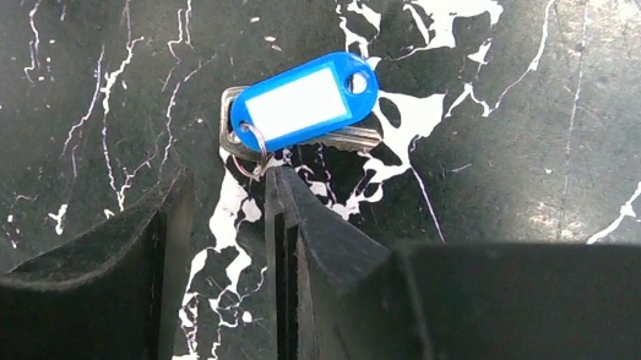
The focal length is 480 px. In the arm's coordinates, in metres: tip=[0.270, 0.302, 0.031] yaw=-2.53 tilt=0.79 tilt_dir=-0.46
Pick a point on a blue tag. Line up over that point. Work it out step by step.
Blue tag: at (305, 103)
Spot straight below the gripper: (248, 163)
Offset right in the picture ≈ 0.021 m
Offset up in the picture ≈ 0.022 m
Picture right, in the arm's axes = (cos(yaw), sin(yaw)) = (cos(-2.53), sin(-2.53)) = (-0.819, -0.574)
Picture up, in the arm's axes = (-sin(yaw), cos(yaw)) = (0.574, -0.819)
Move = offset right × picture right + offset up × picture up = 0.021 × (-0.819, -0.574) + 0.022 × (0.574, -0.819) = (-0.005, -0.030) m
Goal = tip + move = (0.270, 0.302) + (-0.005, -0.030) = (0.265, 0.272) m
Length of the move = √((-0.005)² + (-0.030)²) = 0.030 m
Lined up already (within 0.02 m)? 0.030 ≥ 0.02, so no
